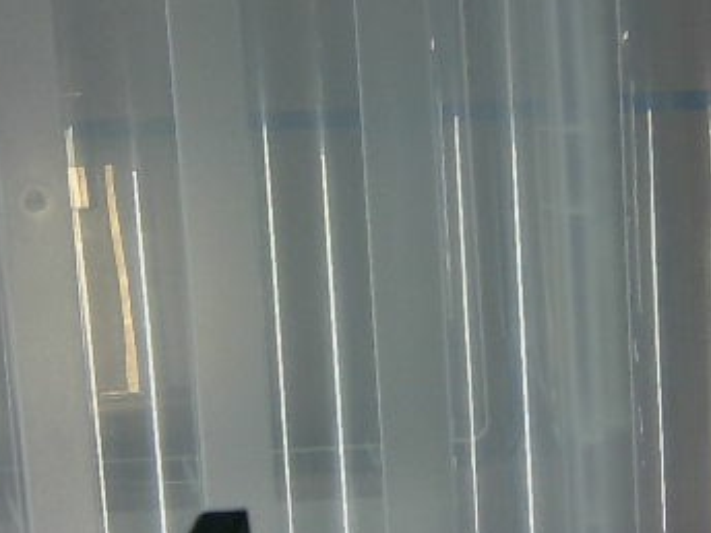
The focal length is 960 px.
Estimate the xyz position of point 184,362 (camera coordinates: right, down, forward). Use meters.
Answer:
(-0.087, 0.049, 0.515)

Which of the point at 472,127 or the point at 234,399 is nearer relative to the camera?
the point at 472,127

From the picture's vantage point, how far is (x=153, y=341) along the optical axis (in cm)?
51.4

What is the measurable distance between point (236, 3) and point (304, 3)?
3.4 centimetres

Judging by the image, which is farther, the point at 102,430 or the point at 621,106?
the point at 102,430

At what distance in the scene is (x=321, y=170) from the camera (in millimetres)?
489

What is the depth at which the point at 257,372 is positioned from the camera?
1.679ft

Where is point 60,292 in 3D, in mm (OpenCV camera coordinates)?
(-149, 12, 514)

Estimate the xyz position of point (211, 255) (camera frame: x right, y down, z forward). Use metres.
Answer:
(-0.072, -0.006, 0.503)

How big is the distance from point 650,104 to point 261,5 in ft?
0.657

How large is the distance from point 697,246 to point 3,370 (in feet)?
1.186

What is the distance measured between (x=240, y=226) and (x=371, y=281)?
0.236ft

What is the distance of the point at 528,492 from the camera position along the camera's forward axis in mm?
508

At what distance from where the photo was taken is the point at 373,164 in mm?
485

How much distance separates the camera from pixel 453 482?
51.1cm

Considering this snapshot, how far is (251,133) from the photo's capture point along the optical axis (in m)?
0.489

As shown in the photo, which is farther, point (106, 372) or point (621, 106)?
point (106, 372)

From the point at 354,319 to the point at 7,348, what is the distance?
178mm

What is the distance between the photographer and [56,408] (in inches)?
20.70

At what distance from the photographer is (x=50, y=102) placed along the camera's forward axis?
1.628ft

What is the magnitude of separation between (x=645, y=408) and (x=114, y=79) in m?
0.318
